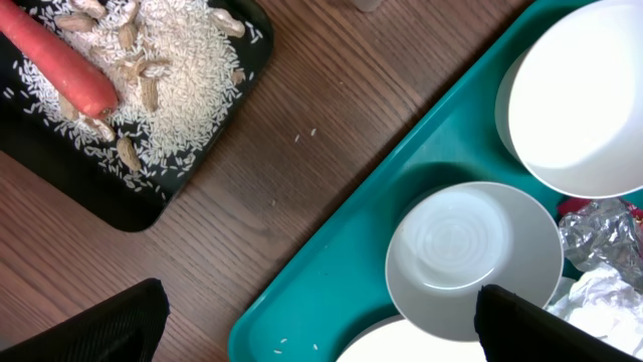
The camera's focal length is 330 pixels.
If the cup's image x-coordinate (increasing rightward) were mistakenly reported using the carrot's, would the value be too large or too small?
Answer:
Too small.
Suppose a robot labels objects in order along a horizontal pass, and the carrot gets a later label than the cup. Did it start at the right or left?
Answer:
Right.
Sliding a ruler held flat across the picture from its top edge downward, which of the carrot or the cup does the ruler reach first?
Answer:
The carrot.
